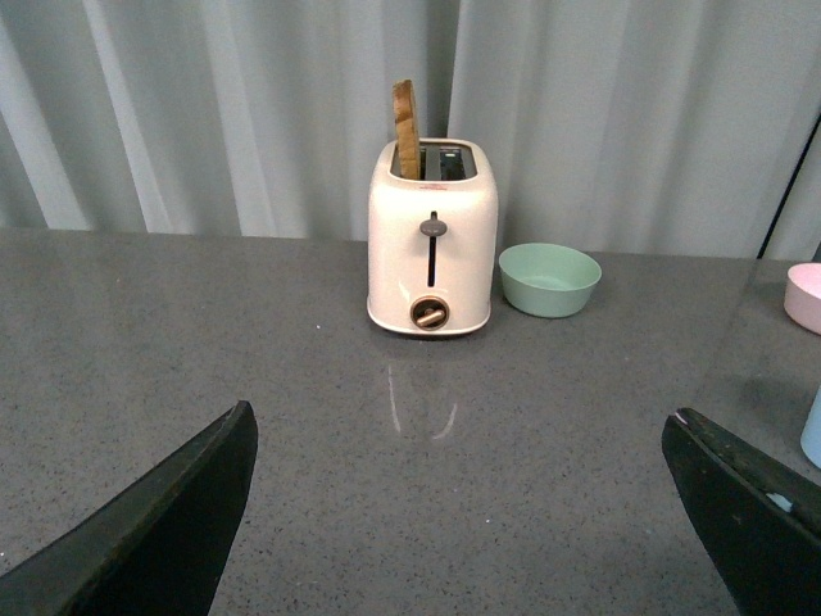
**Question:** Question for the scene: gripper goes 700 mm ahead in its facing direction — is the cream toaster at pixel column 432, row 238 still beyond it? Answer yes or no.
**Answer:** No

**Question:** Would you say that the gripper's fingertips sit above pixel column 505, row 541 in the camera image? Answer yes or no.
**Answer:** Yes

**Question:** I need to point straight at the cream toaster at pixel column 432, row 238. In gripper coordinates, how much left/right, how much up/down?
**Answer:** Right: 13 mm; down: 103 mm

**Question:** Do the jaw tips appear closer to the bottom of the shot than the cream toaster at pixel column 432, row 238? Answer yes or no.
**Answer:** Yes

